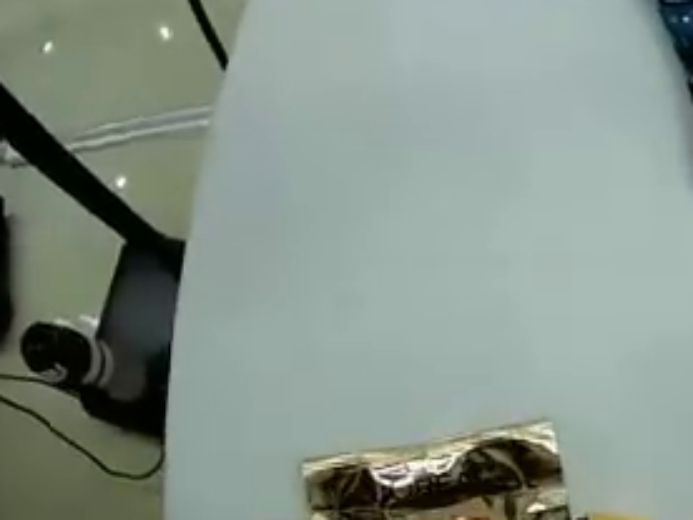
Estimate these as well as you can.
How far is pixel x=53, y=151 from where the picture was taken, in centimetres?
46 cm
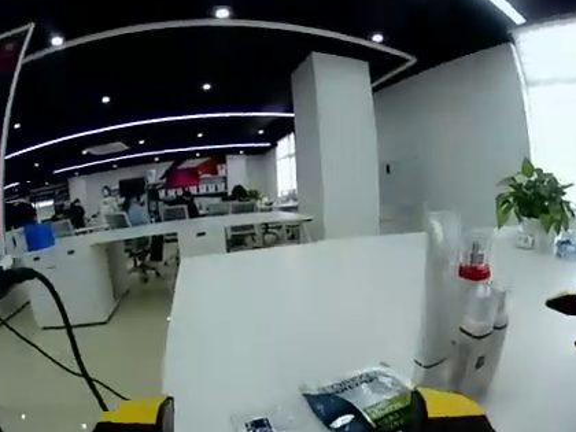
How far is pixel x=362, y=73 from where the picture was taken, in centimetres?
235 cm
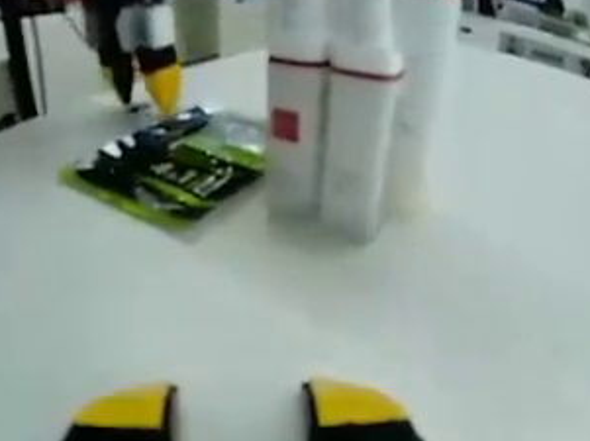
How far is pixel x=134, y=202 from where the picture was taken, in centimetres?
21 cm
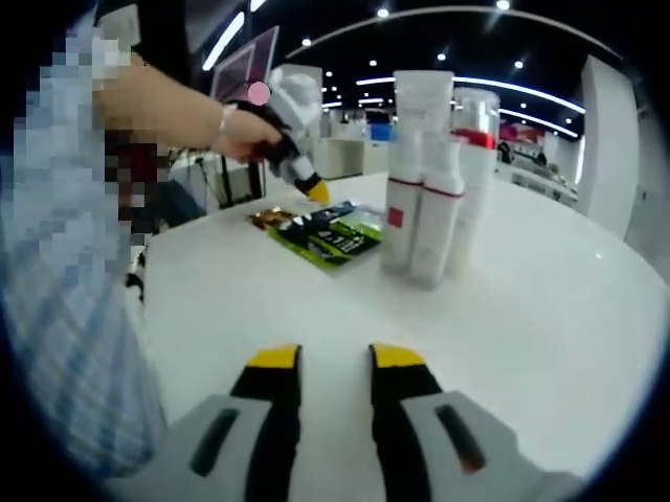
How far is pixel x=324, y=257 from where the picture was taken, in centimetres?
21 cm
